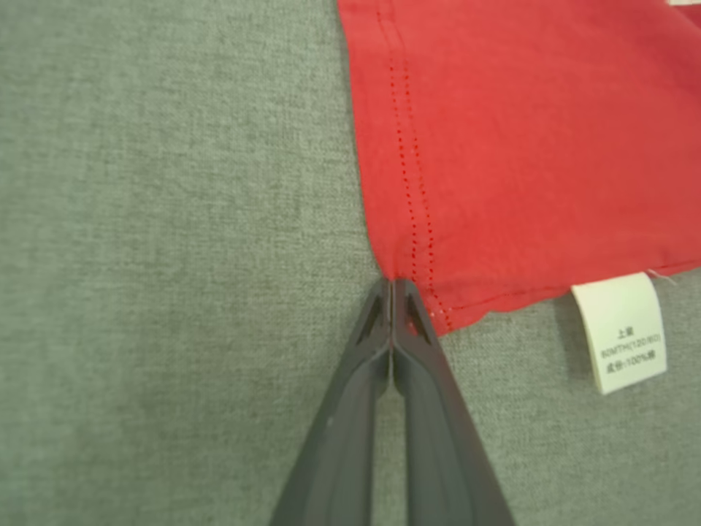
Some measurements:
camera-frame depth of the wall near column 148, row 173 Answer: I don't see any wall in this image.
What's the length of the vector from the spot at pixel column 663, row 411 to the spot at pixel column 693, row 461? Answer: Estimated: 25 millimeters.
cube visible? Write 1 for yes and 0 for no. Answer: 0
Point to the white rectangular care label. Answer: column 620, row 332
